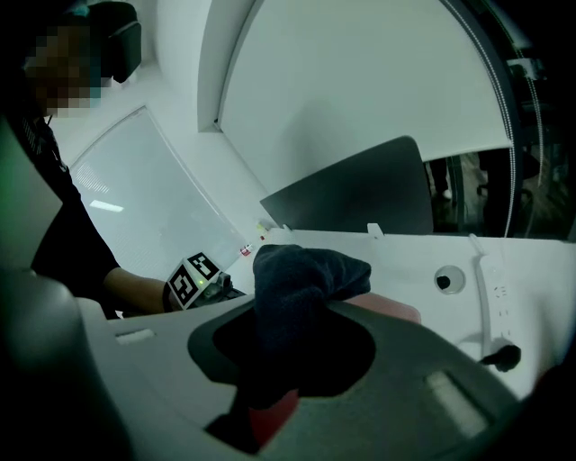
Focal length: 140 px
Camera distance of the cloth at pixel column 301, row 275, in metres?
~0.091 m
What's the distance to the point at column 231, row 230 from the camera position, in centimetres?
~94.5 cm
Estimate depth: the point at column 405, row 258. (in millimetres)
~258 mm
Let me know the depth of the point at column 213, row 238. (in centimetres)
~90.1 cm
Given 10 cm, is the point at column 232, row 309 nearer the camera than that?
yep
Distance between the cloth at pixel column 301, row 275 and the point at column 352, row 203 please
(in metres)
~0.342 m
